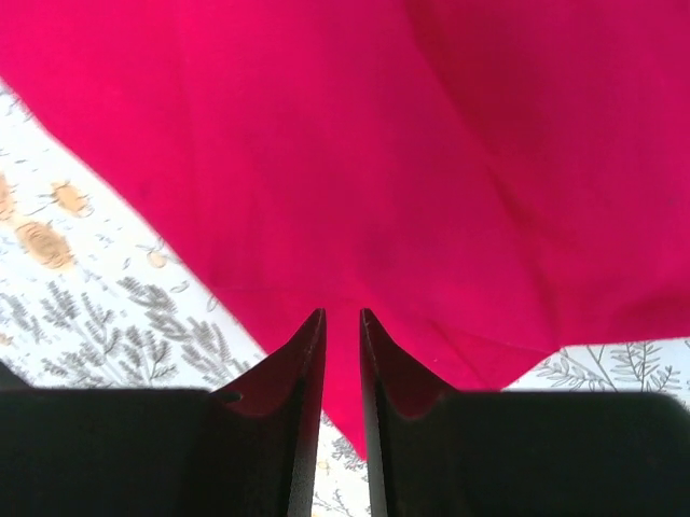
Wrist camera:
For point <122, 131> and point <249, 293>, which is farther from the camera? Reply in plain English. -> Point <249, 293> is further away.
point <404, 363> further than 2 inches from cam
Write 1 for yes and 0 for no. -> 1
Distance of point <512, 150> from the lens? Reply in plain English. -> Close to 5.6 inches.
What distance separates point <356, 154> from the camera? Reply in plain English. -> About 6.0 inches.
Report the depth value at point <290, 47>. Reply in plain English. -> About 5.3 inches.
